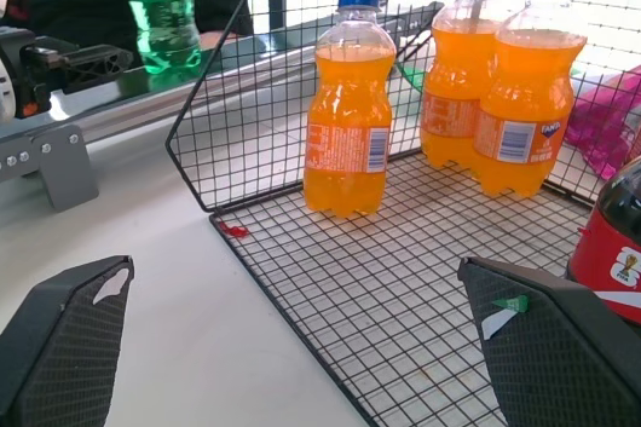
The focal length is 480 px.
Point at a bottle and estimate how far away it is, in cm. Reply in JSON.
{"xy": [348, 119], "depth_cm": 32.6}
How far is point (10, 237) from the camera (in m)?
0.388
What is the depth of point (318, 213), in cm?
38.6
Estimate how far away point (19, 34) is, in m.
0.345
